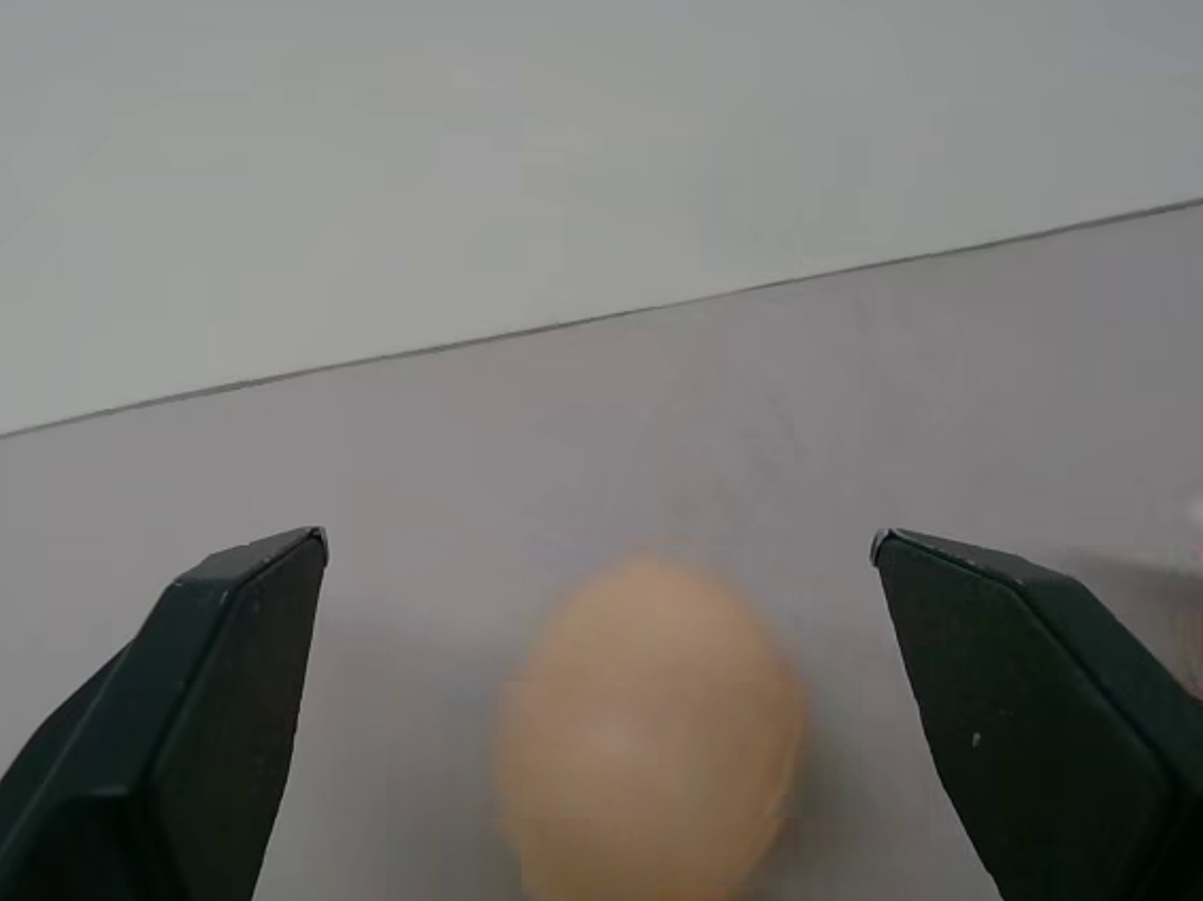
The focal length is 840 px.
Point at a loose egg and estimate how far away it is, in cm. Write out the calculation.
Location: (650, 746)
Opposite edges: (518, 671), (776, 837)
Size in pixels = √((776 - 518)² + (837 - 671)²) = 307 px
Actual size ≈ 3.9 cm
Depth = focal length · actual size / size in pixels = 840 · 3.9 / 307 = 10.7 cm
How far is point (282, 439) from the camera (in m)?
0.17
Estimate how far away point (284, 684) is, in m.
0.09
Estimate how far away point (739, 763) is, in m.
0.10
